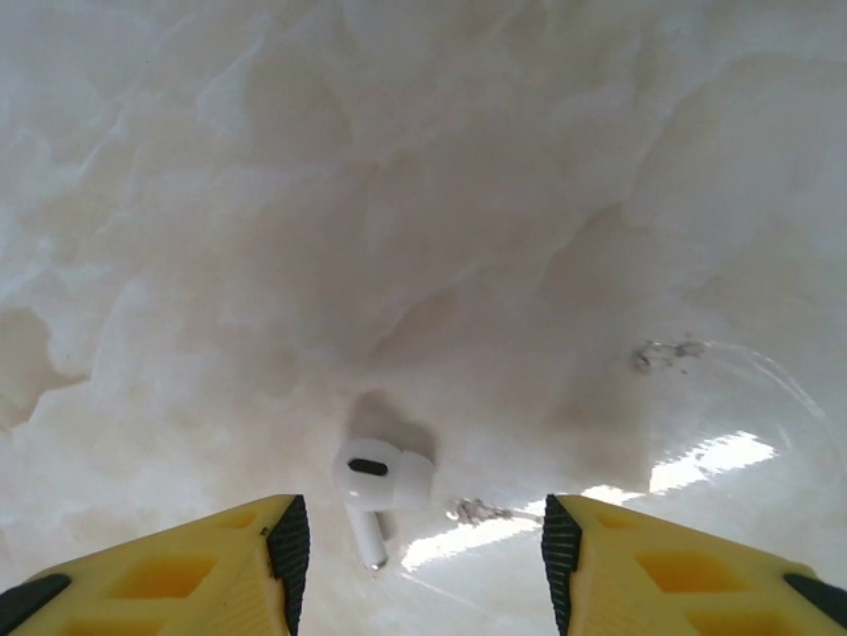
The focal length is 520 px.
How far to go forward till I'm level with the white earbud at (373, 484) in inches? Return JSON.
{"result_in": 0.9}
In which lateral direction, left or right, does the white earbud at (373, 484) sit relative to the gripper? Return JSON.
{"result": "left"}
